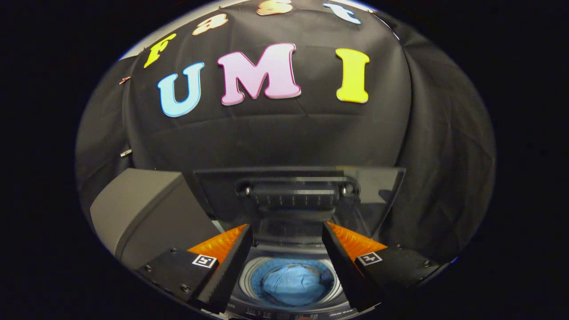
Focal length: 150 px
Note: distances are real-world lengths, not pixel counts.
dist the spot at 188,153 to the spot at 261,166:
447 mm
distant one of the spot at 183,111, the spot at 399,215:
the spot at 399,215
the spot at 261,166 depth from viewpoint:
750 mm
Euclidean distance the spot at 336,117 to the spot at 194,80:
741 mm
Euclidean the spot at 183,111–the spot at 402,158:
1303 mm
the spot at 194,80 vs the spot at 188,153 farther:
the spot at 188,153
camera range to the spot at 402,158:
702 mm
